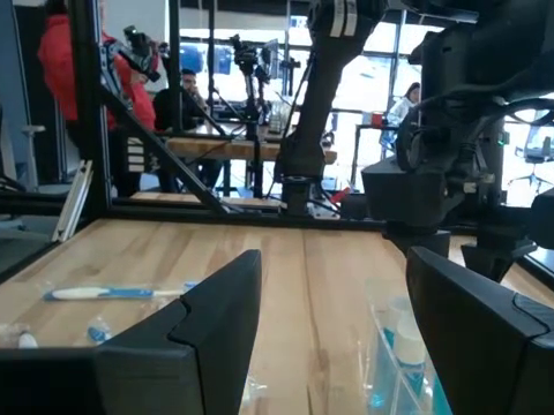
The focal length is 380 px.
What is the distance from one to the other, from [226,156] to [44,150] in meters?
2.20

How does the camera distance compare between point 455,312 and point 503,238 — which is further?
point 503,238

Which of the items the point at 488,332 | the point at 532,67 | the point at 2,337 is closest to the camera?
the point at 488,332

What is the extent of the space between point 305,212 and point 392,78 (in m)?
3.90

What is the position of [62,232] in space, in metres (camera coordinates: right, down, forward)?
(-0.333, 0.039, 0.610)

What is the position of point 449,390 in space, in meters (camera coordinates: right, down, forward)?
(0.039, 0.041, 0.082)

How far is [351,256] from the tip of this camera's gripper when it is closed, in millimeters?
487

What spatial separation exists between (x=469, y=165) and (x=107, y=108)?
2.030 ft

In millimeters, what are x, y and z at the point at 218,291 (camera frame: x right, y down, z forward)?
(-12, 17, 78)

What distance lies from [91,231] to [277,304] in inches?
14.56

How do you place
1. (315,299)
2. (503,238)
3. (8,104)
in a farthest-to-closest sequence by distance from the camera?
(8,104) → (315,299) → (503,238)

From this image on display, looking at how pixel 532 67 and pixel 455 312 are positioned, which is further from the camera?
pixel 532 67

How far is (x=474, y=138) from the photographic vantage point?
22.2cm

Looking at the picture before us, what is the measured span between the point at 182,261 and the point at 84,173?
0.26 metres

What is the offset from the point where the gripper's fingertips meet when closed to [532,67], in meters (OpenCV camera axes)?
(0.118, -0.093, 0.080)

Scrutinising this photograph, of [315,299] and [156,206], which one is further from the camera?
[156,206]

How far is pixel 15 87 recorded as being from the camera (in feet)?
9.90

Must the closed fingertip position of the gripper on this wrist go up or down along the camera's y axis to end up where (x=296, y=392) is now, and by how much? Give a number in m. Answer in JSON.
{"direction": "down", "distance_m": 0.139}

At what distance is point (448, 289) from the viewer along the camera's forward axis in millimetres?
80

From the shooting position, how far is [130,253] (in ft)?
1.85

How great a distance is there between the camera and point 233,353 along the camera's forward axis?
0.08 meters

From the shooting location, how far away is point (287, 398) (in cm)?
31.2

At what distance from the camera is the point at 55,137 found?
325.3 centimetres

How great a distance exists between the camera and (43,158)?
3.13m

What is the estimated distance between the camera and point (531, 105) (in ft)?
0.69

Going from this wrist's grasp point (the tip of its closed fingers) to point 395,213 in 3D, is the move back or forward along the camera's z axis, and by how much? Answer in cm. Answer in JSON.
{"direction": "forward", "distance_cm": 14.8}

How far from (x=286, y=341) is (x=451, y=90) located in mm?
279
